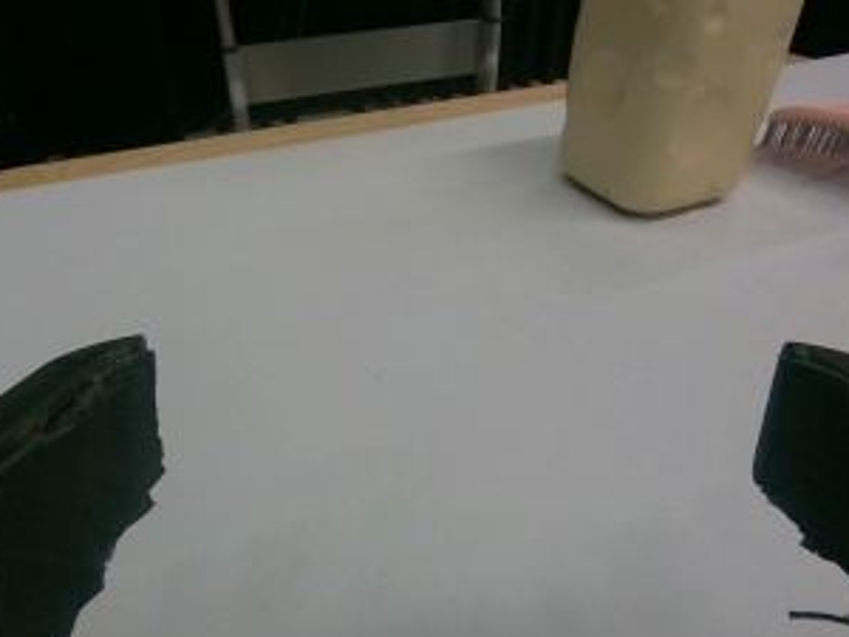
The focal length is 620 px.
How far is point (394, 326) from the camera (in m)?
0.261
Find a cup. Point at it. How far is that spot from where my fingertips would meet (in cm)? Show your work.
Where the fingertips would meet: pixel (451, 381), depth ≈ 11.4 cm
Cup: pixel (674, 97), depth ≈ 28.8 cm
Forward = object depth − fingertip depth = 28.8 − 11.4 = 17.4 cm
Right of the fingertips ≈ 12.0 cm
Down from the fingertips ≈ -12.2 cm
Distance = √(forward² + right² + down²) = √(17.4² + 12.0² + (-12.2)²) = 24.4 cm
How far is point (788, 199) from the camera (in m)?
0.350
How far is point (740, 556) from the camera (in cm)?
17.5
